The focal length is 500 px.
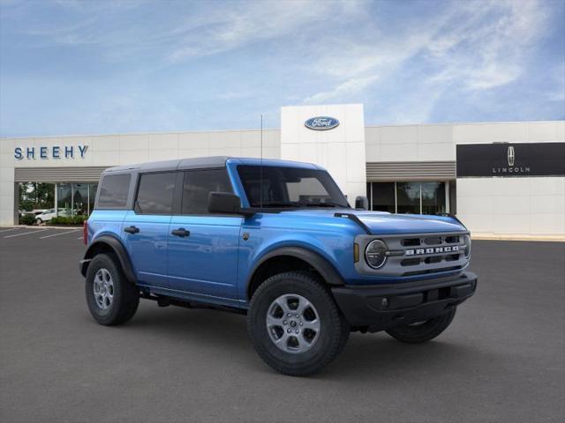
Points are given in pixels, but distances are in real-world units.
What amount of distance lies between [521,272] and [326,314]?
917cm

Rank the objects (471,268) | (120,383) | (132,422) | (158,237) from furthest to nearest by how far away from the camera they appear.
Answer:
1. (471,268)
2. (158,237)
3. (120,383)
4. (132,422)

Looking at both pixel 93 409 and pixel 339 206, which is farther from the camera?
pixel 339 206

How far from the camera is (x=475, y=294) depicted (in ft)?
28.0

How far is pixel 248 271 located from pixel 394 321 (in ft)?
4.57

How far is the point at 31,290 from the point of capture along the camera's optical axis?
890cm

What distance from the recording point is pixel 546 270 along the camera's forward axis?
40.1 feet

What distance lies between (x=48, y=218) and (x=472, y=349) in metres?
35.9

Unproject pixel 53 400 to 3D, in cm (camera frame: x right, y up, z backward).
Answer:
(-169, -140, -372)

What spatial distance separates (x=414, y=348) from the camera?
17.2 ft

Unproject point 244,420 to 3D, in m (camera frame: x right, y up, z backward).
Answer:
(-0.26, -1.40, -3.36)

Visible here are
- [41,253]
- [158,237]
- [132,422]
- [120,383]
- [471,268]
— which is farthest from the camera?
[41,253]

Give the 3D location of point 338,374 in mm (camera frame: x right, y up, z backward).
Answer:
(486, -1411, -4363)

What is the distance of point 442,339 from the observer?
5.64 meters

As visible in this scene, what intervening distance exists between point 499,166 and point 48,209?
3176 cm

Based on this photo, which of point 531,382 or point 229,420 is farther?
point 531,382

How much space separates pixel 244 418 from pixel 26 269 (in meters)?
10.4

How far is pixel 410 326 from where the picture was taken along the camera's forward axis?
543cm

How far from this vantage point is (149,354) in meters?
4.95

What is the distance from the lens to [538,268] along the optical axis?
12.6 metres

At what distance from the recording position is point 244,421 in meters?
3.34

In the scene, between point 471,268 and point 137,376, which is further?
point 471,268

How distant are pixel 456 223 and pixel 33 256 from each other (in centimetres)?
1388
